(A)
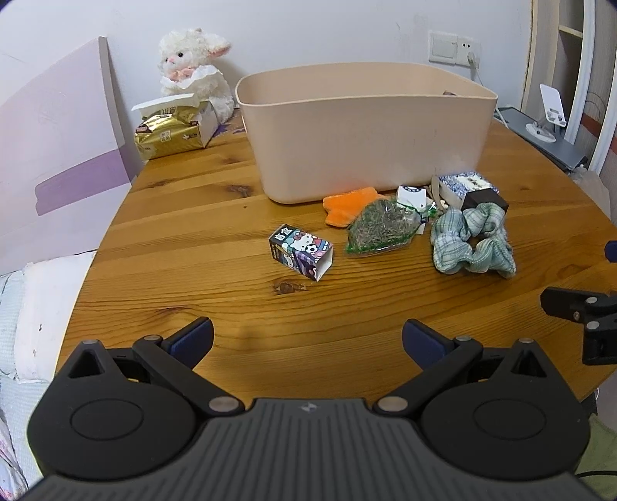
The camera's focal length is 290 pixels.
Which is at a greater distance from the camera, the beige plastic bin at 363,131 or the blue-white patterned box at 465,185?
The blue-white patterned box
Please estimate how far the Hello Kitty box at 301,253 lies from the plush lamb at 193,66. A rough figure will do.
466 millimeters
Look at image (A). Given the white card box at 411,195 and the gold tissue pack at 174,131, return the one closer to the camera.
The white card box
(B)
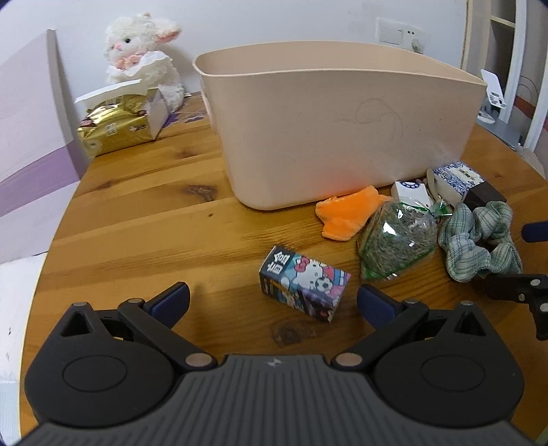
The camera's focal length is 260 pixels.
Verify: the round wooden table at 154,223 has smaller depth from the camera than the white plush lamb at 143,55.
Yes
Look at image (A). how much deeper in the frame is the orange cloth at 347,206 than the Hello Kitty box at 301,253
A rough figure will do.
38 millimeters
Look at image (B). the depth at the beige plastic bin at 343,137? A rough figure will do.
161 millimeters
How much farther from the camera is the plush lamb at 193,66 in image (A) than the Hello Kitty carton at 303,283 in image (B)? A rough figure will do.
295 millimeters
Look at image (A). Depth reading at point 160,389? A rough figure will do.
61 millimeters
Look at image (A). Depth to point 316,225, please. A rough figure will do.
277 millimeters
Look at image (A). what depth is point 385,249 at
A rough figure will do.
237 millimeters
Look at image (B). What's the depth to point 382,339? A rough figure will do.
68 millimeters
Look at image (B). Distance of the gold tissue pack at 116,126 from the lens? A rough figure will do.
306 millimeters
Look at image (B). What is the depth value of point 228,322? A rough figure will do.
148 millimeters
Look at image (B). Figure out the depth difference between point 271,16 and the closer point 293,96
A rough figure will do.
289 millimeters
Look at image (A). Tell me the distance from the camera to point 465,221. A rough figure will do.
225 millimeters
